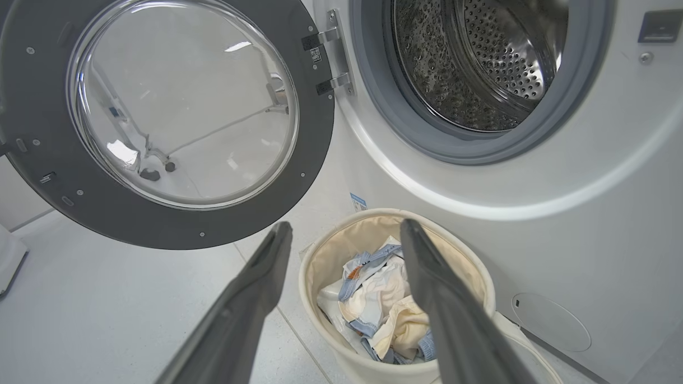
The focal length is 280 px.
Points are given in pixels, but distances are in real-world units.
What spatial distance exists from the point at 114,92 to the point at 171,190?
0.15m

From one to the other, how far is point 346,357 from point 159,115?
16.15 inches

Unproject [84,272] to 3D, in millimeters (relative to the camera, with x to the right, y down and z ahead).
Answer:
(-930, 293, 977)

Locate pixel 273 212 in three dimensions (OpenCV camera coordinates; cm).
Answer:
(-13.2, 4.1, 53.6)

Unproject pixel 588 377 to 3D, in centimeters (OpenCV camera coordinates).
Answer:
(37.2, 28.1, 39.1)

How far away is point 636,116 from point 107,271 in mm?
1339

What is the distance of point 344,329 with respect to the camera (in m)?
0.44

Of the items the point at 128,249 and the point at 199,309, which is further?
the point at 128,249

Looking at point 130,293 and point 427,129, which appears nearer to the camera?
point 427,129

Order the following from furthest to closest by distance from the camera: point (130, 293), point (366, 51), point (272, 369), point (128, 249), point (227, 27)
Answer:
point (128, 249) → point (130, 293) → point (272, 369) → point (366, 51) → point (227, 27)

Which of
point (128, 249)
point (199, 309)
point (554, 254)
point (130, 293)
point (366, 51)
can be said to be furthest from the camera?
point (128, 249)

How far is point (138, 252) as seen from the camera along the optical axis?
992 mm

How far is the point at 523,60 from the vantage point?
0.57 metres

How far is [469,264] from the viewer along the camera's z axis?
0.40m

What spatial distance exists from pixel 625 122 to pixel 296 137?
1.400ft

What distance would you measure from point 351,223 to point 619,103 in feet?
1.32

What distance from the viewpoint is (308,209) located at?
970 mm

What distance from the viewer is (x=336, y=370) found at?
0.50 metres

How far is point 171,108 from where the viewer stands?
15.65 inches

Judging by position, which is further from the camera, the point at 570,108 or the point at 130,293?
the point at 130,293

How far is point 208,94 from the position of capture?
41.5 cm

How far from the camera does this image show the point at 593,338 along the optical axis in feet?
1.14

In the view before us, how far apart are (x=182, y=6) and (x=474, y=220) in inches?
19.74
